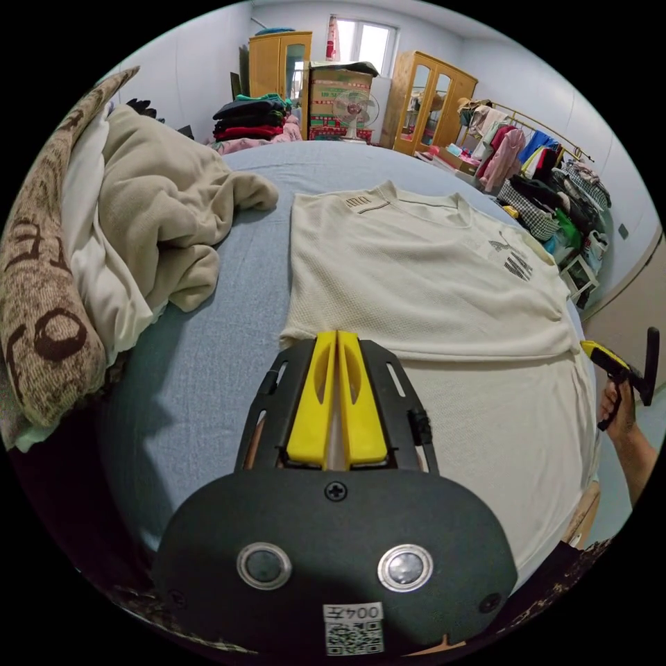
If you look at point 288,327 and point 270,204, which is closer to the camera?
point 288,327

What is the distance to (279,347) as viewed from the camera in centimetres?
17.4

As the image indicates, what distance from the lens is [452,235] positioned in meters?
0.284

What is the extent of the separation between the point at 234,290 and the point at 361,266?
15.1 cm

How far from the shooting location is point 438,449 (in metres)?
0.150

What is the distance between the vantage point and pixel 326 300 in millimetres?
190

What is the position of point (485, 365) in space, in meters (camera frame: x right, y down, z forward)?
(0.177, 0.031, 0.189)

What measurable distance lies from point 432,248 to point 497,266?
142 mm

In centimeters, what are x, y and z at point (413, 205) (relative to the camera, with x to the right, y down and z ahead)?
(14.9, -25.6, 30.8)

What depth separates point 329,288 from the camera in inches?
7.68

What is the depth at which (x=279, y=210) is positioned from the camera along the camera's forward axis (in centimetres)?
27.4

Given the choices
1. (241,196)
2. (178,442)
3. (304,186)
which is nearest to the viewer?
(178,442)

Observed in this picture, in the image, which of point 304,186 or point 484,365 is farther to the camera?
point 304,186

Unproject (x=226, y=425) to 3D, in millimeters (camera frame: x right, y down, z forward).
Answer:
(-97, 77, 149)

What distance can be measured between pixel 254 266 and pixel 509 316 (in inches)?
14.14

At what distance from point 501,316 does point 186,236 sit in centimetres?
40.3

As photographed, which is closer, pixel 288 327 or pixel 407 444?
pixel 407 444

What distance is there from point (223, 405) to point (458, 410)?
0.225 meters

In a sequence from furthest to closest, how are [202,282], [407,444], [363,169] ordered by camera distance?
[363,169]
[202,282]
[407,444]

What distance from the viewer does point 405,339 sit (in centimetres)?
18.8

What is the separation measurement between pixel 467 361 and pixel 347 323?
141 mm

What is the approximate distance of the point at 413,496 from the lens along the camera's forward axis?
43 millimetres

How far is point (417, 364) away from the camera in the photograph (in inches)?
7.19
